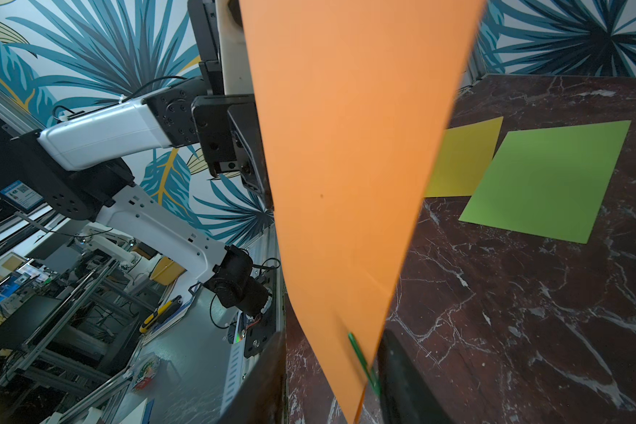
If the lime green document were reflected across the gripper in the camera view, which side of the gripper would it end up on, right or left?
Left
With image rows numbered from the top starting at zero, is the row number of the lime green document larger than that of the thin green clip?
No
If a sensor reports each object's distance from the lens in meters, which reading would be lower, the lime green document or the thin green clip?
The thin green clip
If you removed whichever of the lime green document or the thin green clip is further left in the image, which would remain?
The lime green document
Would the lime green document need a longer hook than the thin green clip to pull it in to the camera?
Yes
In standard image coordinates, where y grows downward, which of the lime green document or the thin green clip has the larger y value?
The thin green clip
